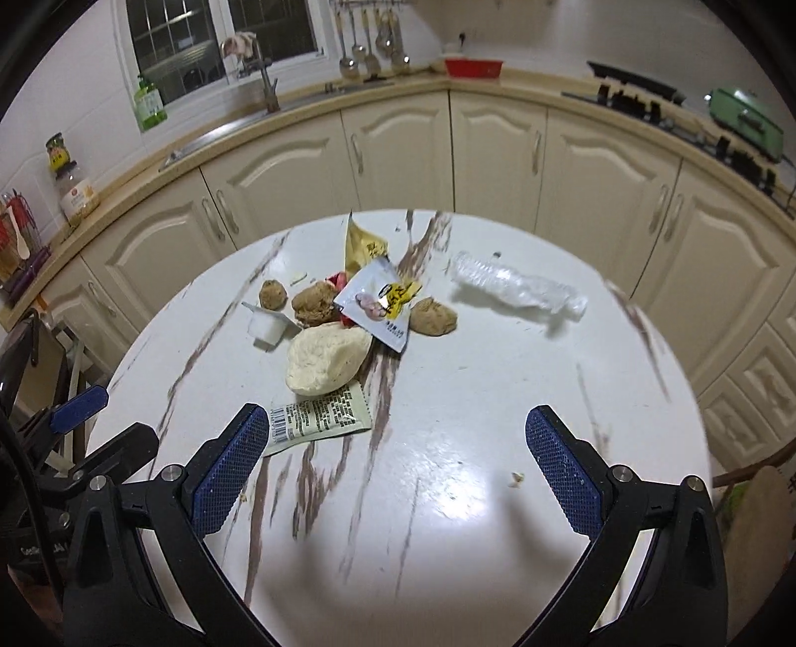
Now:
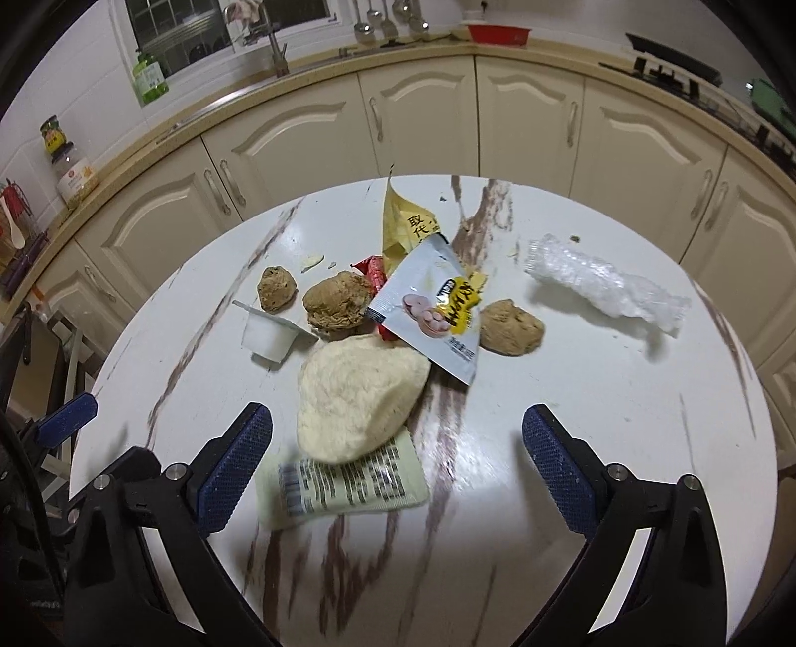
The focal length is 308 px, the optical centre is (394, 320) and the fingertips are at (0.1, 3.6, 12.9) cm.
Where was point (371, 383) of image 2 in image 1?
[332, 343]
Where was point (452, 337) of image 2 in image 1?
[387, 321]
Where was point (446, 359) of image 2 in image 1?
[383, 335]
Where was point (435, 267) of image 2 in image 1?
[378, 276]
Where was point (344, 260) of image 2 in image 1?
[321, 276]
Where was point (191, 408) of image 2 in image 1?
[205, 383]
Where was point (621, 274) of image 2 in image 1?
[521, 276]
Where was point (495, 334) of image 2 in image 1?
[420, 320]
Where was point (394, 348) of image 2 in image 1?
[350, 328]
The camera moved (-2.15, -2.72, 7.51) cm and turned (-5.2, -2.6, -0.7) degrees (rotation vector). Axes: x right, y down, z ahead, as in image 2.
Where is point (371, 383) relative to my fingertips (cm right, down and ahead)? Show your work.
In image 1: (332, 343)
Lens distortion: small
With the camera's turn undone = (332, 343) rotated by (5.2, 2.6, 0.7) degrees = (346, 314)
Disparity in y = 314 − 383 = -69 px
Pixels from centre = 314 − 320 = -6 px
Depth = (focal length × move down − pixels from centre × move ahead) / disparity = (308 × (-2.72) − (-6) × 7.51) / (-69) = (-837.76 − (-45.06)) / (-69) = -792.7 / (-69) = 11.5 cm
Right of the camera = (x − centre x) × depth / focal length = (371 − 394) × 11.5 / 308 = -0.9 cm
Down from the camera = (y − centre y) × depth / focal length = (383 − 320) × 11.5 / 308 = 2.4 cm
Offset = (right, down, depth) − fingertips = (-0.9, 2.4, 11.5) − (0.1, 3.6, 12.9) = (-1.0, -1.2, -1.4) cm
Is that point where the fingertips would close? maybe
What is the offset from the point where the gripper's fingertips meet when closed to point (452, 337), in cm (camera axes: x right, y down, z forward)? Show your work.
In image 1: (387, 321)
Lens distortion: small
With the camera's turn undone = (387, 321) rotated by (5.2, 2.6, 0.7) degrees = (401, 293)
Disparity in x = 401 − 452 = -51 px
Pixels from centre = 401 − 394 = 7 px
Depth = (focal length × move right − pixels from centre × move ahead) / disparity = (308 × (-2.15) − 7 × 7.51) / (-51) = (-662.2 − 52.57) / (-51) = -714.77 / (-51) = 14.0 cm
Right of the camera = (x − centre x) × depth / focal length = (452 − 394) × 14.0 / 308 = 2.6 cm
Down from the camera = (y − centre y) × depth / focal length = (337 − 320) × 14.0 / 308 = 0.8 cm
Offset = (right, down, depth) − fingertips = (2.6, 0.8, 14.0) − (0.1, 3.6, 12.9) = (2.5, -2.8, 1.1) cm
Is that point where the fingertips would close? no
